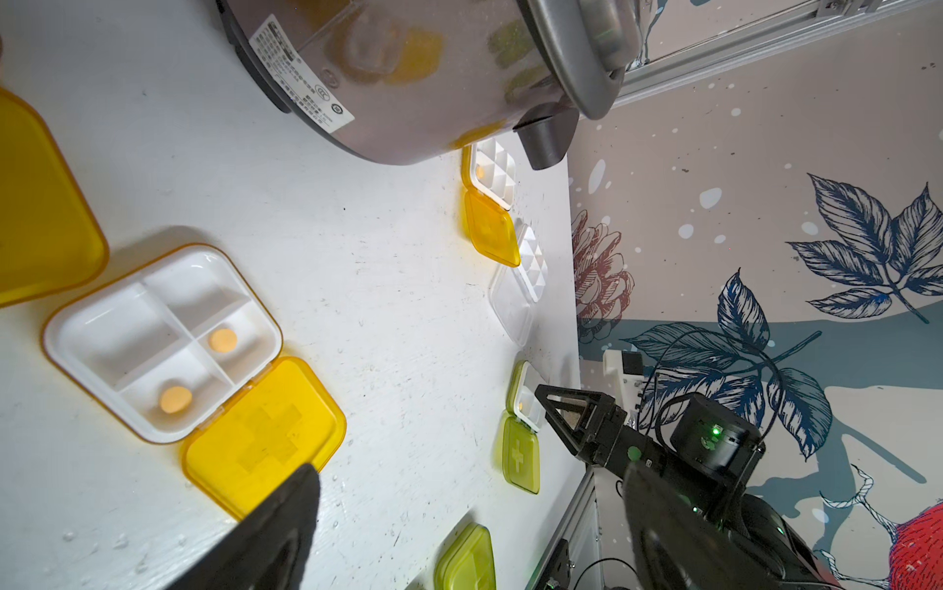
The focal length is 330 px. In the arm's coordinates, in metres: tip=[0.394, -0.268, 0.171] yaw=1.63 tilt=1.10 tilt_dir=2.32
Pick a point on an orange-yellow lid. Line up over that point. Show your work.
Orange-yellow lid: pixel (280, 427)
Going straight down, the gripper lands at: (236, 412)
Error right in the image ≈ 0.024 m
Error up in the image ≈ -0.012 m
Image right, in the arm's axes = (cos(yaw), sin(yaw)) = (cos(1.63), sin(1.63)) = (-0.059, 0.998)
Image up, in the arm's axes = (-sin(yaw), cos(yaw)) = (-0.998, -0.059)
Move = error right × image right + error up × image up = 0.024 × (-0.059, 0.998) + (-0.012) × (-0.998, -0.059) = (0.011, 0.025) m
Target = tip + move = (0.394, -0.268) + (0.011, 0.025) = (0.405, -0.243) m
Distance to move = √(0.011² + 0.025²) = 0.027 m
Lined up before moving (within 0.02 m)? 0.027 ≥ 0.02, so no
